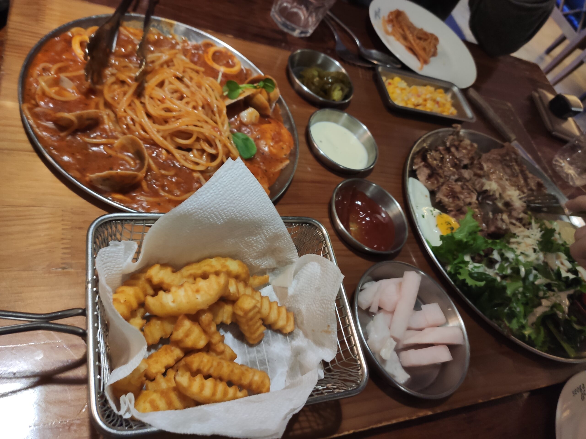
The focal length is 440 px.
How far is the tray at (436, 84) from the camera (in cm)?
62.7
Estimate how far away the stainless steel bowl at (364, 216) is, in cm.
44.5
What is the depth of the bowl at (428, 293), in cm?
38.9
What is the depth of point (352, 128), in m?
0.474
